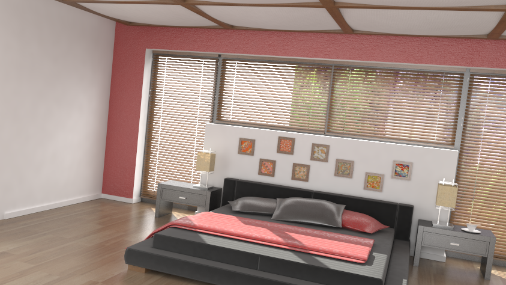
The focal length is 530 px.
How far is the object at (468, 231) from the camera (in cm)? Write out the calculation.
Edge pixels: (461, 229), (481, 232)
Real size: about 20.2 cm
Size in pixels = sqrt((481 - 461)^2 + (232 - 229)^2) = 20 px
Distance = focal length * real size / size in pixels = 530 * 20.2 / 20 = 535.3 cm
